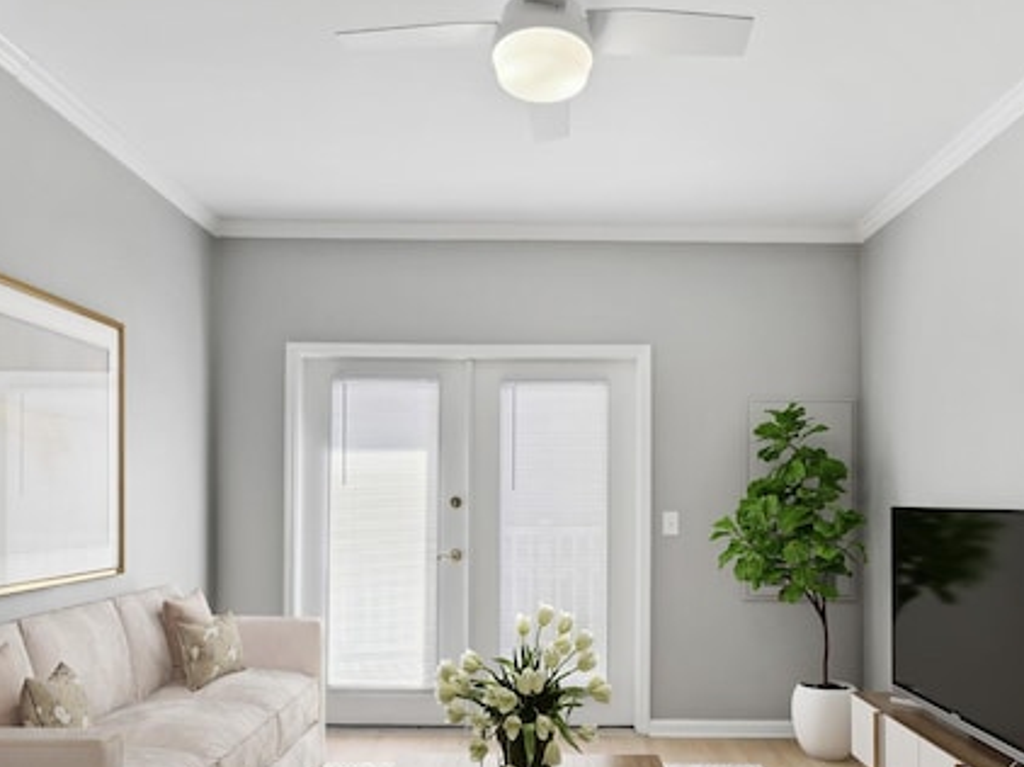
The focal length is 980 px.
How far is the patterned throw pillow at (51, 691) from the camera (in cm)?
272.5
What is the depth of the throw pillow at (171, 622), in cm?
409.0
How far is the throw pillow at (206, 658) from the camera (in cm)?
396.7
